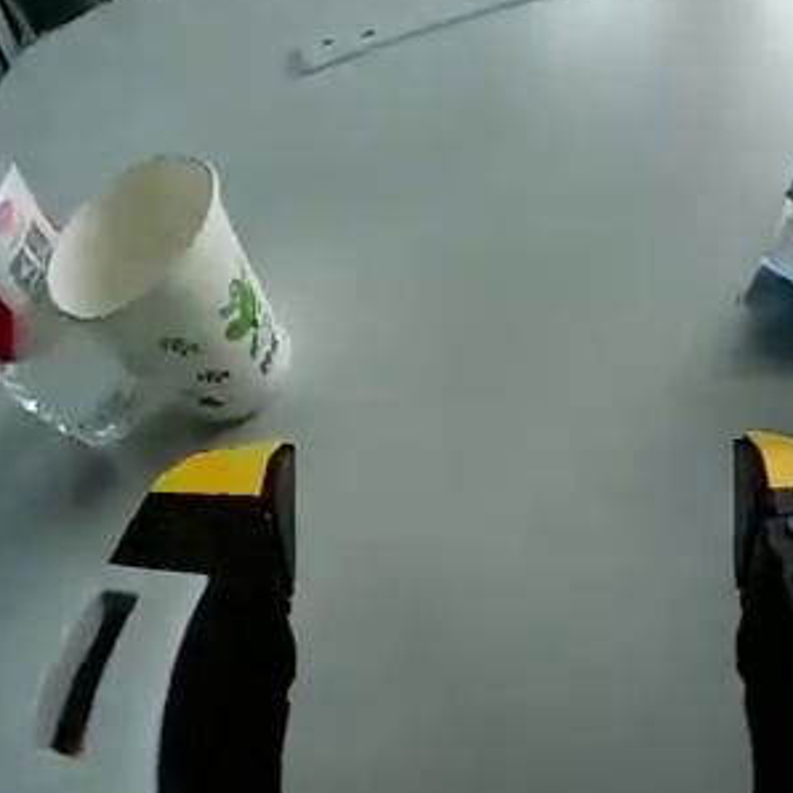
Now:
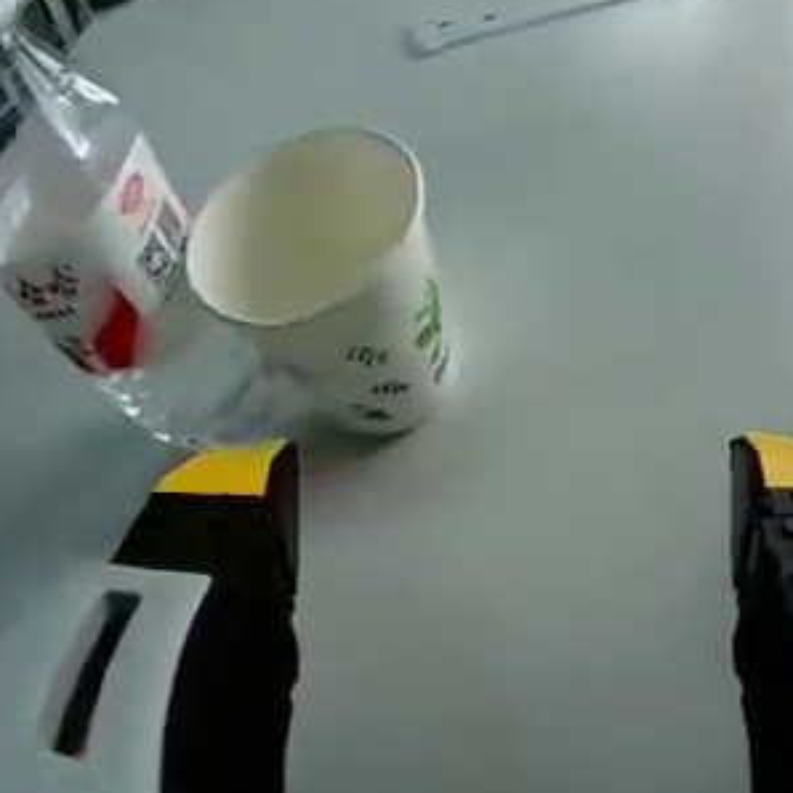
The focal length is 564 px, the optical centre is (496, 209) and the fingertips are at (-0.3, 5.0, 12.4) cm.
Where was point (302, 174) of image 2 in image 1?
[133, 195]
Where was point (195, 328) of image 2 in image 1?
[61, 327]
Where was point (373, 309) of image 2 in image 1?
[176, 305]
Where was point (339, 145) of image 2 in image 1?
[163, 169]
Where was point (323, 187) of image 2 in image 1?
[146, 205]
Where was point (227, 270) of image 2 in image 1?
[74, 275]
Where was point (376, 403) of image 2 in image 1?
[205, 390]
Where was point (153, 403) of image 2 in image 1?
[46, 398]
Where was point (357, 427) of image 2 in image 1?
[202, 414]
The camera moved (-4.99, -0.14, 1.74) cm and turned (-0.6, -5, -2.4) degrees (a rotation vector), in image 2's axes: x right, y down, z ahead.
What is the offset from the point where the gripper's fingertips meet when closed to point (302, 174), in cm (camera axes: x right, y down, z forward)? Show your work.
In image 1: (133, 195)
Lens distortion: too large to triangulate
Estimated depth ≈ 17.0 cm
Right of the camera ≈ -6.1 cm
Down from the camera ≈ -1.1 cm
From the fingertips = (right, down, depth) - fingertips = (-6.1, -1.1, 17.0) - (-0.3, 5.0, 12.4) = (-5.8, -6.1, 4.6) cm
Would closing now pinch that exact spot? no
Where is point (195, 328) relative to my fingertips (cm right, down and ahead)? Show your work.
In image 1: (61, 327)
Lens distortion: too large to triangulate
Estimated depth ≈ 14.1 cm
Right of the camera ≈ -8.5 cm
Down from the camera ≈ 3.4 cm
From the fingertips = (right, down, depth) - fingertips = (-8.5, 3.4, 14.1) - (-0.3, 5.0, 12.4) = (-8.2, -1.6, 1.7) cm
Would closing now pinch that exact spot? no
